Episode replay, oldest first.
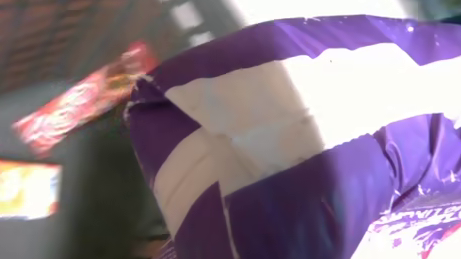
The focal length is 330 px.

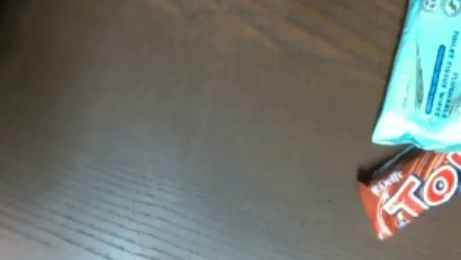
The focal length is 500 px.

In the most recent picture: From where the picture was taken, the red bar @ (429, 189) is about 34.1 centimetres away.
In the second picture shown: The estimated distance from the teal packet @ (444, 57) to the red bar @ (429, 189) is 9.4 centimetres.
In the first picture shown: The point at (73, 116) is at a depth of 38.4 centimetres.
